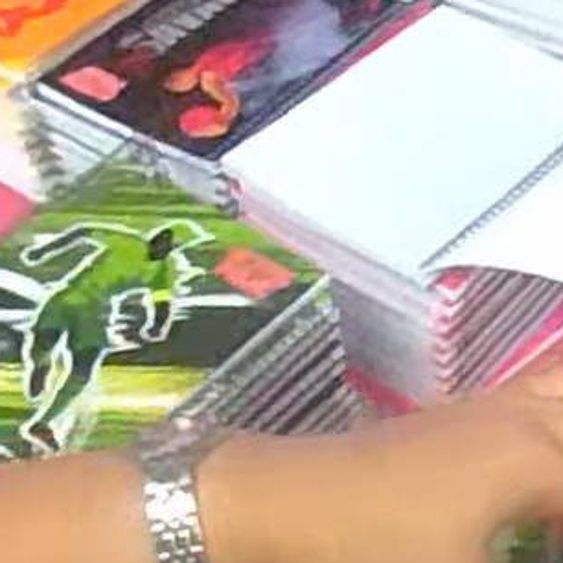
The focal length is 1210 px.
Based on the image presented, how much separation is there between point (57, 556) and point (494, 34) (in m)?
0.476

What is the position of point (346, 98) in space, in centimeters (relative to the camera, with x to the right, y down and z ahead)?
(4.0, -11.0, 72.6)

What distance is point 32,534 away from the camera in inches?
15.21

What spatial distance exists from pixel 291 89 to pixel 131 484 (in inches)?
15.66

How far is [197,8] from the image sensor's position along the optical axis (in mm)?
814

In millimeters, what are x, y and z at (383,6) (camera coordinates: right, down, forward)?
(67, -181, 792)

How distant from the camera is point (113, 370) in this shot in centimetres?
55.3

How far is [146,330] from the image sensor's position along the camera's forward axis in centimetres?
57.2

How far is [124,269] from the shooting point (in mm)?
599

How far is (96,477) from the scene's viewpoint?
0.393 meters

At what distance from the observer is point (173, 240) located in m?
0.612

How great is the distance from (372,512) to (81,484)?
93 millimetres

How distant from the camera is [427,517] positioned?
0.363 metres

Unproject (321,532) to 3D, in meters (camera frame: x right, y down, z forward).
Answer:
(0.012, 0.077, 0.371)

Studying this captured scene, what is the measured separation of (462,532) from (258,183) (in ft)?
1.193

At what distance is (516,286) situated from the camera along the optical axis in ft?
1.850
